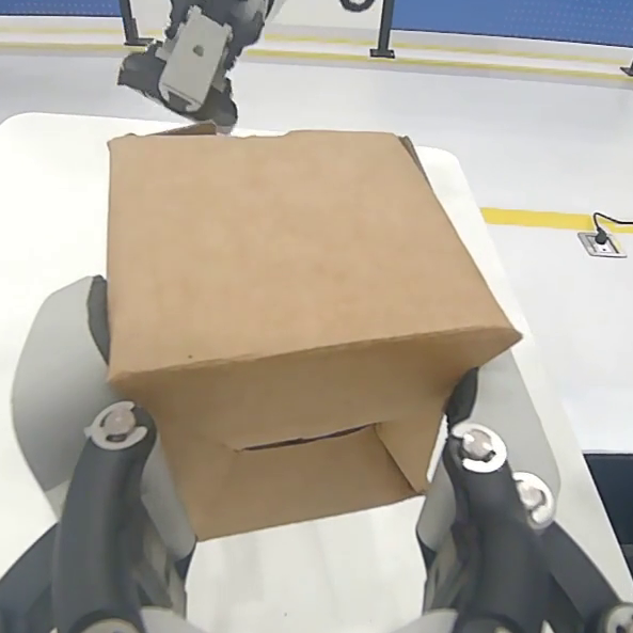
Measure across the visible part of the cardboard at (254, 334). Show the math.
Physical size: about 7.6 cm
Edges: (111, 338), (512, 328)
Size in pixels = sqrt((512 - 111)^2 + (338 - 328)^2) = 401 px
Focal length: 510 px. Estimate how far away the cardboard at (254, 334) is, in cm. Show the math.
Depth = focal length * physical size / size in pixels = 510 * 7.6 / 401 = 9.7 cm
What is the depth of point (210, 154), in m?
0.131
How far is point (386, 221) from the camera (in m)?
0.118
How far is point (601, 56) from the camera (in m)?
2.884
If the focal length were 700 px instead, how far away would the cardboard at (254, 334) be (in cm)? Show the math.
Depth = focal length * physical size / size in pixels = 700 * 7.6 / 401 = 13.3 cm
